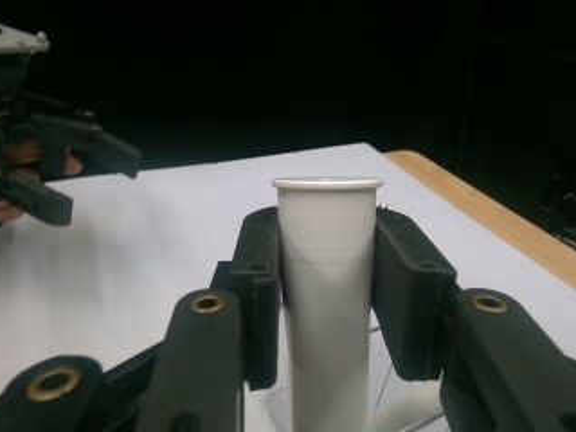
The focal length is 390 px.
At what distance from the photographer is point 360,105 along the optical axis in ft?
3.86

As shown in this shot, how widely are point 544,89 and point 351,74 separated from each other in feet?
2.34

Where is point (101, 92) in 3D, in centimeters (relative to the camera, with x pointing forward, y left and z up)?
(76.1, 36.7, 24.3)

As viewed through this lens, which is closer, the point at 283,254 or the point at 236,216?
the point at 283,254

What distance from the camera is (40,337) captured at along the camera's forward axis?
0.910 ft

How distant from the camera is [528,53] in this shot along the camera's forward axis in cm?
106.1

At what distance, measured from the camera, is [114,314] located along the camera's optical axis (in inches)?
11.91

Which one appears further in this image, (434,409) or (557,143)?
(557,143)

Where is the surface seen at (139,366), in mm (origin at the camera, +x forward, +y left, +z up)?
(65, 25, -25)

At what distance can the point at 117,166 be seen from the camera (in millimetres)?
315

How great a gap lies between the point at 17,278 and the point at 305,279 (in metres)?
0.33

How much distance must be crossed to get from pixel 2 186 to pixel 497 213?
1.750 ft

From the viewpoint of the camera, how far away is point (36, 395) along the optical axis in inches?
2.03

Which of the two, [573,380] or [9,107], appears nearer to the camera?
[573,380]

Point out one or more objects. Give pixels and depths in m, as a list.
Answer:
- upright white cylindrical marker (328,261): 0.089 m

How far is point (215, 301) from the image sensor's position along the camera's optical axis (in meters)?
0.07

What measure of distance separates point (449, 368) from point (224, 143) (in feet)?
3.11

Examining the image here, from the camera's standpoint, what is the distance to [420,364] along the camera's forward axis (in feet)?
0.26
